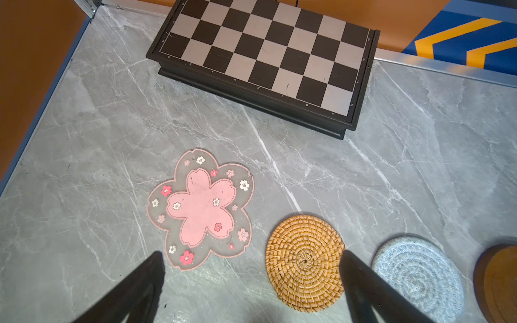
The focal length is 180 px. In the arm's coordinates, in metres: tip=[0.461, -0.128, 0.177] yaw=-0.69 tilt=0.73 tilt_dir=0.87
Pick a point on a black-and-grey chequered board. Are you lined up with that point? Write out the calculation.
Black-and-grey chequered board: at (266, 53)
Going straight down, the gripper lands at: (252, 230)
Gap right in the picture ≈ 0.021 m
Gap up in the picture ≈ 0.234 m
Picture right, in the arm's axes = (cos(yaw), sin(yaw)) = (cos(-0.69), sin(-0.69)) = (0.771, -0.637)
Picture up, in the arm's axes = (-sin(yaw), cos(yaw)) = (0.637, 0.771)
Move = gap right * picture right + gap up * picture up = 0.021 * (0.771, -0.637) + 0.234 * (0.637, 0.771) = (0.165, 0.167) m
New position = tip + move = (0.461, -0.128) + (0.165, 0.167) = (0.626, 0.039) m
Length of the move = sqrt(0.165^2 + 0.167^2) = 0.235 m
Lined up (within 0.02 m)? 0.235 >= 0.02, so no
